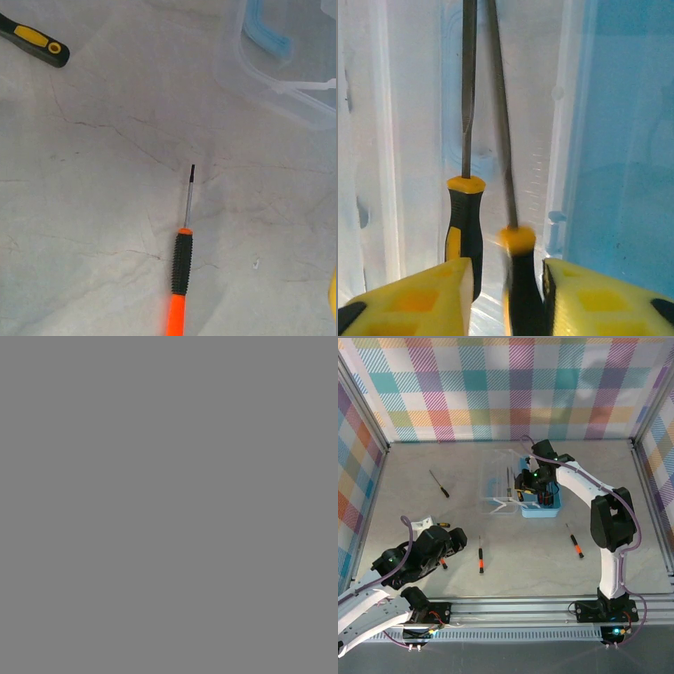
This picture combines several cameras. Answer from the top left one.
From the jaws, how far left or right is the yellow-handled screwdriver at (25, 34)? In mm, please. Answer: 86 mm to the left
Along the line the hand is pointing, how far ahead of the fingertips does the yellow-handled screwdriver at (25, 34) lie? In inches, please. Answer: 7.0 in
